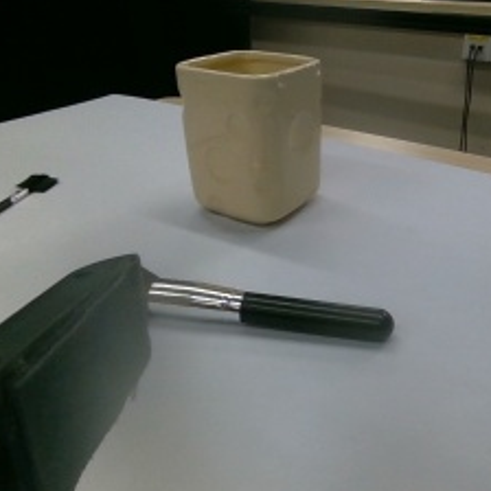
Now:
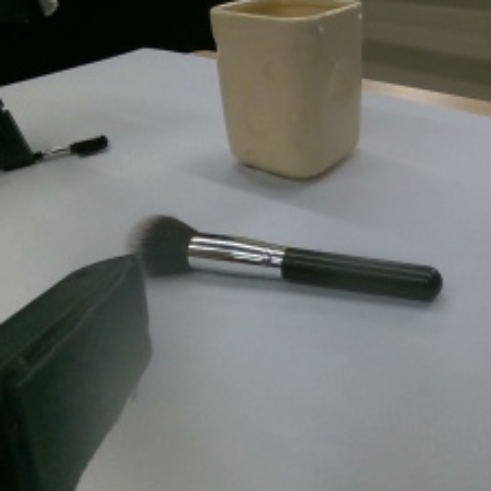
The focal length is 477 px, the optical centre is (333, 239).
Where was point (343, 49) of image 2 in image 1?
[302, 103]
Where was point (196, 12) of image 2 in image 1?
[167, 57]
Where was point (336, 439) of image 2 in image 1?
[288, 481]
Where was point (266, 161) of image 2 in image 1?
[229, 206]
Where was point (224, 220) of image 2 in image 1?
[186, 264]
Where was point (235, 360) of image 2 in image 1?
[191, 404]
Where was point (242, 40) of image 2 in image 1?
[206, 94]
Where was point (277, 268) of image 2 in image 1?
[235, 312]
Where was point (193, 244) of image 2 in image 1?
[154, 290]
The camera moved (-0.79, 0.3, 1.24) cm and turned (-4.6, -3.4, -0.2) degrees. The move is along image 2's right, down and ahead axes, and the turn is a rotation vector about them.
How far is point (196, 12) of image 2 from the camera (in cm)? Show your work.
Match in image 1: (167, 57)
Lens distortion: small
Corrected for the turn = (167, 57) rotated by (4.6, 3.4, 0.2) degrees = (194, 15)
Shift in y = 15 − 12 = 3 px, too small to triangulate
Depth ≈ 106.4 cm
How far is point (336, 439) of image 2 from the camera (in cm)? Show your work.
Match in image 1: (288, 481)
Lens distortion: small
Corrected for the turn = (288, 481) rotated by (4.6, 3.4, 0.2) degrees = (317, 434)
Shift in x = 317 − 336 = -19 px
Pixels from centre = 317 − 333 = -16 px
Depth = (focal length × move right − pixels from centre × move ahead) ÷ shift = (477 × (-0.79) − (-16) × 1.24) ÷ (-19) = (-376.83 − (-19.84)) ÷ (-19) = -356.99 ÷ (-19) = 18.8 cm
